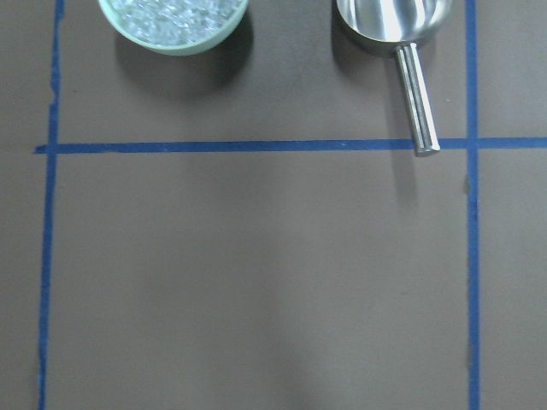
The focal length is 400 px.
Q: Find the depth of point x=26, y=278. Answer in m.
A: Approximately 0.383 m.
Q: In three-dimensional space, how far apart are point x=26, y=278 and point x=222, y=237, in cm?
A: Just about 19.6 cm.
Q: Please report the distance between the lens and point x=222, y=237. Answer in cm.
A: It's about 37.5 cm away.
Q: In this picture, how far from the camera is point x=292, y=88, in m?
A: Looks like 0.377 m.
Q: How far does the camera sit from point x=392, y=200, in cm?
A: Estimated at 36.8 cm.
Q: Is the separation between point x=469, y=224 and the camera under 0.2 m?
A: no
